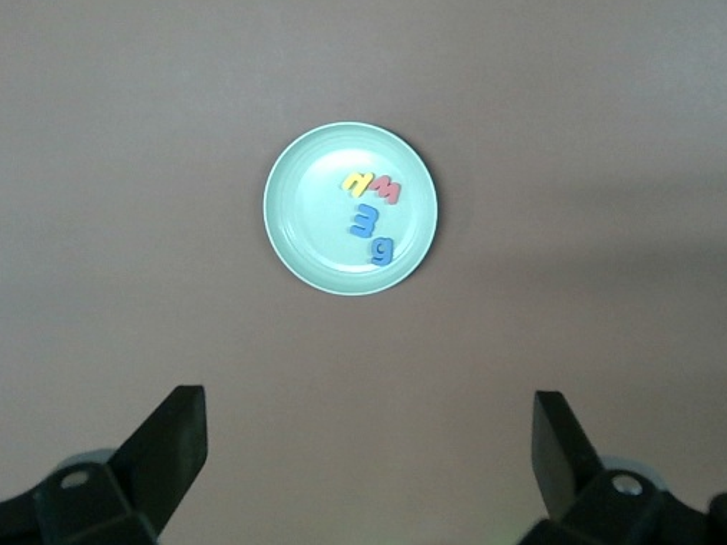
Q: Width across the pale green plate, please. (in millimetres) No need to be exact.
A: 200 mm
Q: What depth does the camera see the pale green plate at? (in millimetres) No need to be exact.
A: 649 mm
